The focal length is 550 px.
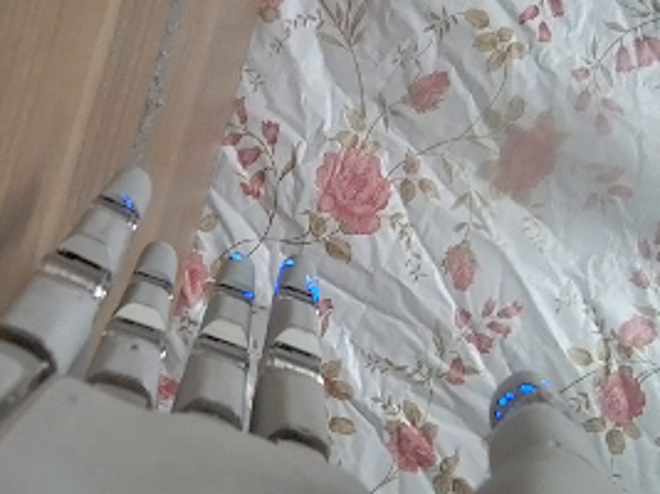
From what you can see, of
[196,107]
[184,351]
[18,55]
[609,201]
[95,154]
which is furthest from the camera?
[609,201]

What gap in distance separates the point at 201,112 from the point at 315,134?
16.7cm

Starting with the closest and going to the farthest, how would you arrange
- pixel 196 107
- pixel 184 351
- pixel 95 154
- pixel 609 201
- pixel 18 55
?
1. pixel 18 55
2. pixel 95 154
3. pixel 196 107
4. pixel 184 351
5. pixel 609 201

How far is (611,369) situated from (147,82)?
0.51 meters

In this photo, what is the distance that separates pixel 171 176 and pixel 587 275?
0.42 meters

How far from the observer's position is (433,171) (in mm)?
579

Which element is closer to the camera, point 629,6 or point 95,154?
point 95,154

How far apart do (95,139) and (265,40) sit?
36.6 cm

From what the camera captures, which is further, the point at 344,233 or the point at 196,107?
the point at 344,233

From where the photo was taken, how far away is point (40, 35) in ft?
0.55

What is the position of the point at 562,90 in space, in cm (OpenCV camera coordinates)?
(21.9, -13.8, 58.0)

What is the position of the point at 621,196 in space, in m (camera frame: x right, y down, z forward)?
(0.280, -0.043, 0.587)

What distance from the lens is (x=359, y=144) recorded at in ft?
1.88

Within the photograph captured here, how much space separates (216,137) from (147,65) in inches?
9.18

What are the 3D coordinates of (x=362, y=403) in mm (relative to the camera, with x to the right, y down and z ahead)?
(29, 147, 555)

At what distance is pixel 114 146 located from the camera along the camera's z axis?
0.828ft

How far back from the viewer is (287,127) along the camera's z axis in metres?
0.56

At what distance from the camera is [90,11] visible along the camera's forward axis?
0.20m

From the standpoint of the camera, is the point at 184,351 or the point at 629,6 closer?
the point at 184,351

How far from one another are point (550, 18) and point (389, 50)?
0.15 m

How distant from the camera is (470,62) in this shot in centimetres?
57.5

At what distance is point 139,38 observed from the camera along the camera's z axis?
0.25m

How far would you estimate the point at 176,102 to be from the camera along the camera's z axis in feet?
1.11
